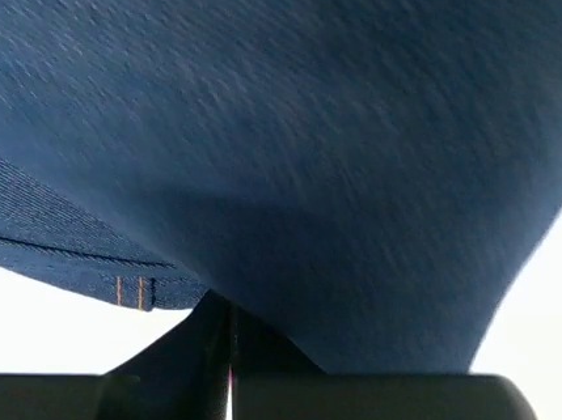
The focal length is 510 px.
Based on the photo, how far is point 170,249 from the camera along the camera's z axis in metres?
0.110

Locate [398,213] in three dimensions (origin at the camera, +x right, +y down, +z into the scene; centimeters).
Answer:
(2.1, 0.1, 9.3)

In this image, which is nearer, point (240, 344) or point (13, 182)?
point (240, 344)

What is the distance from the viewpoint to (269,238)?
0.099 metres

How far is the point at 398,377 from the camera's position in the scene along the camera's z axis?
0.033m

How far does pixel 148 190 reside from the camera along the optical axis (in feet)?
0.331

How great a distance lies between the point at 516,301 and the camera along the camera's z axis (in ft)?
0.391

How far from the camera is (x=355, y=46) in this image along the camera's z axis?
7.8cm

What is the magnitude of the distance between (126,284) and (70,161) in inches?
1.78

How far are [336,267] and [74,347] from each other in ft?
0.454

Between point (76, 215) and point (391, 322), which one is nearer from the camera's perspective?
point (391, 322)

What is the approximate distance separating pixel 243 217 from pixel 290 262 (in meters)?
0.013

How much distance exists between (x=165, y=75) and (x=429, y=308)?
0.220 feet

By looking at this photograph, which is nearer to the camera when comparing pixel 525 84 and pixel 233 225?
pixel 525 84

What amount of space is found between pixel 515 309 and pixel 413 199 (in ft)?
0.165

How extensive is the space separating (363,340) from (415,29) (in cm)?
6.2

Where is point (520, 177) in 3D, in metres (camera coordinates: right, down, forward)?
(0.040, -0.005, 0.089)

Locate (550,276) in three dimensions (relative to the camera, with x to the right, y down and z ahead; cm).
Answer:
(5.8, 1.4, 11.2)

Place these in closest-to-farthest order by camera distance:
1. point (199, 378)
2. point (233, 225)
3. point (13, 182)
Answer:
point (199, 378) < point (233, 225) < point (13, 182)

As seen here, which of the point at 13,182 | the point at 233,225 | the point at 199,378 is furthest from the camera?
the point at 13,182

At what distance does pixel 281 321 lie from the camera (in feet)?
0.351

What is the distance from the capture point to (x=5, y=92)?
3.82 inches

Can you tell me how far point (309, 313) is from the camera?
10.5cm
